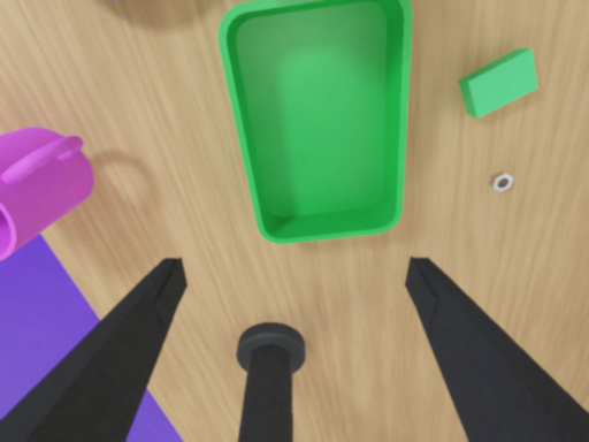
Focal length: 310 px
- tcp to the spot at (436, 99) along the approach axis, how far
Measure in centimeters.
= 17.1
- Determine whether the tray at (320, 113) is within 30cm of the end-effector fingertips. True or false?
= true
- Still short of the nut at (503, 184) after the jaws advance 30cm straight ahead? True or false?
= false
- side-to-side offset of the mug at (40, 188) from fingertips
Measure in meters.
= left 0.192
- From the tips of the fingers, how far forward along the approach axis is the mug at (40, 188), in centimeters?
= 10.6
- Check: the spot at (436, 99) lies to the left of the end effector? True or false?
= false
